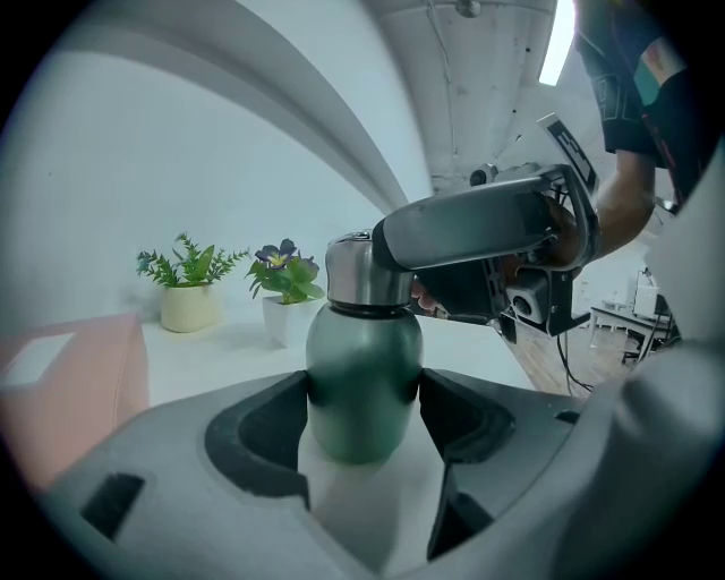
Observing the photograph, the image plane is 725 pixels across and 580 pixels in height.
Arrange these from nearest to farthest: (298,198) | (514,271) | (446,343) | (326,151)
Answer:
(514,271) → (446,343) → (298,198) → (326,151)

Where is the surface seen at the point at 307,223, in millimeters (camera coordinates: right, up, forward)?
(-205, 250, 608)

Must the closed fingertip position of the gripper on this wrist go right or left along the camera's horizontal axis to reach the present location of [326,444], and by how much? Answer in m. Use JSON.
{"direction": "left", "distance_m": 0.029}

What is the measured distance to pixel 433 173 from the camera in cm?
323.0

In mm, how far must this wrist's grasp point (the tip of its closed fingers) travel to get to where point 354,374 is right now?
46

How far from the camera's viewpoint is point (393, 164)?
914 mm

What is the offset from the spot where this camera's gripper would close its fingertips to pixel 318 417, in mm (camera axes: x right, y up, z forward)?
(-31, -16, -31)

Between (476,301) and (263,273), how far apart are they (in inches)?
9.28

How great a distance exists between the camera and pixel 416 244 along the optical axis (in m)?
0.060

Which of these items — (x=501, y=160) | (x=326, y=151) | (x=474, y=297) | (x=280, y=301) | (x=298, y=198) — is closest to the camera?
(x=474, y=297)

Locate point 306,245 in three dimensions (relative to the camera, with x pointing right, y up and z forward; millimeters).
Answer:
(-210, 169, 622)

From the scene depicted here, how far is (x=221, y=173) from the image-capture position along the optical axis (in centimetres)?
30.5

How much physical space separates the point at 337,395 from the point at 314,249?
2.148 feet

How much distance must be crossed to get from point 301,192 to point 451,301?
627 millimetres

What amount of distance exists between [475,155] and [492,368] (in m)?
3.746

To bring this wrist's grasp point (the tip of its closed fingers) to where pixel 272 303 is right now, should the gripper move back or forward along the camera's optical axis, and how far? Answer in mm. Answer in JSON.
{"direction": "forward", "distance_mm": 119}

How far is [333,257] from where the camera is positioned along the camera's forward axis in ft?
0.250

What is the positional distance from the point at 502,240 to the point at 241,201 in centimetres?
54.1

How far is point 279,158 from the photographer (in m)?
0.437

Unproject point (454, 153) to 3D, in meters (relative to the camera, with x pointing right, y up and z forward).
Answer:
(1.687, 2.482, 2.401)

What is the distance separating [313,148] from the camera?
21.64 inches

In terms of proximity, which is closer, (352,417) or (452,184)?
(352,417)

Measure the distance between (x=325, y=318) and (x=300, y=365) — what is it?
153mm

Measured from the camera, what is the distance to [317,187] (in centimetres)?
61.9

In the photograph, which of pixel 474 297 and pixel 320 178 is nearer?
pixel 474 297

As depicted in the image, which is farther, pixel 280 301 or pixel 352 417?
pixel 280 301

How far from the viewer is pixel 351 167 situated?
2.632 feet
